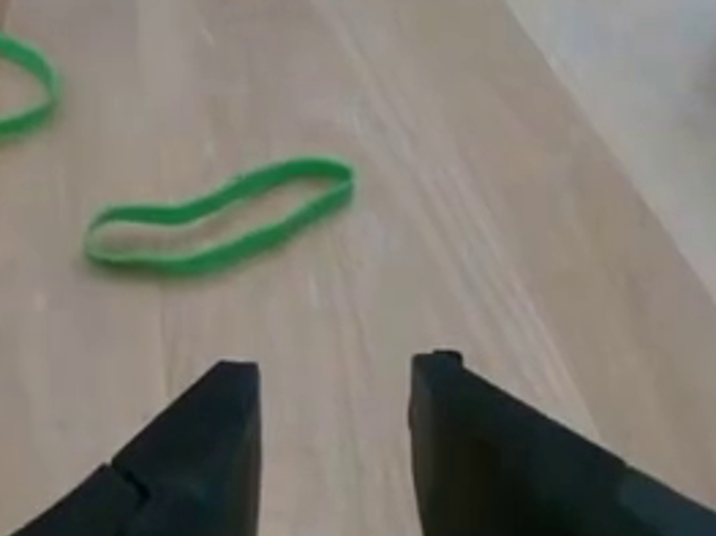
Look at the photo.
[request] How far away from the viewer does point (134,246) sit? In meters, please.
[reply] 0.226m
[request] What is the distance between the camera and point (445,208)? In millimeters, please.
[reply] 256mm
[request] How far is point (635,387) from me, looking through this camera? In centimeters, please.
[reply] 22.1cm
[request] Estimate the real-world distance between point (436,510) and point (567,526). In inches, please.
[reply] 1.2in
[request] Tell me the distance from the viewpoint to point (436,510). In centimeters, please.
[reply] 9.4cm
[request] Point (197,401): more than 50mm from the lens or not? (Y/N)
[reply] Y
